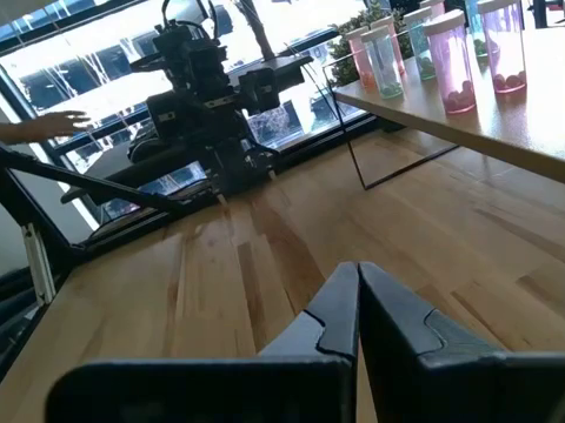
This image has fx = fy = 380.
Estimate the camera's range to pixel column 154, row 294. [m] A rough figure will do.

Approx. 0.53 m

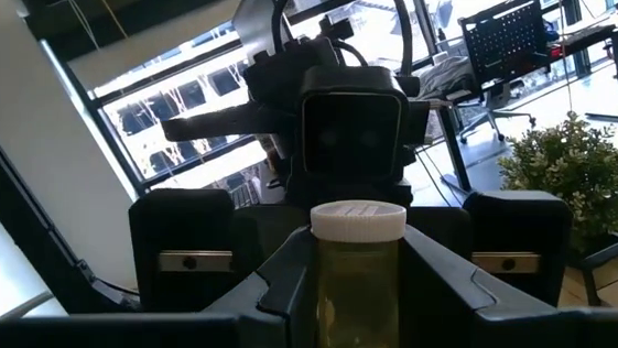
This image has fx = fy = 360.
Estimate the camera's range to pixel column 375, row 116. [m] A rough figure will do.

Approx. 0.16 m

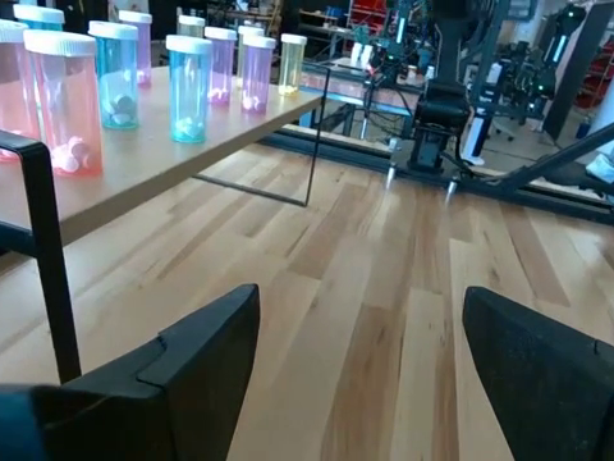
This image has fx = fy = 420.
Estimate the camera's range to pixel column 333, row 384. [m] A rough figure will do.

Approx. 0.30 m

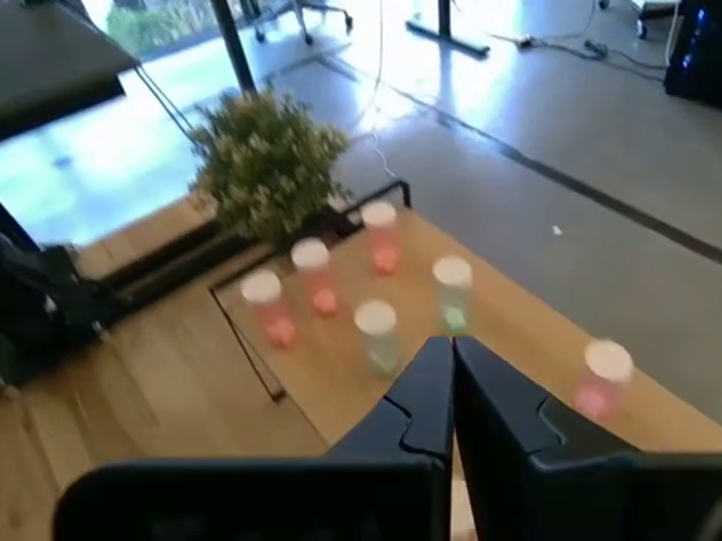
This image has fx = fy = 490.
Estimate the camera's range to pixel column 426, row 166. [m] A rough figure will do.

Approx. 2.19 m

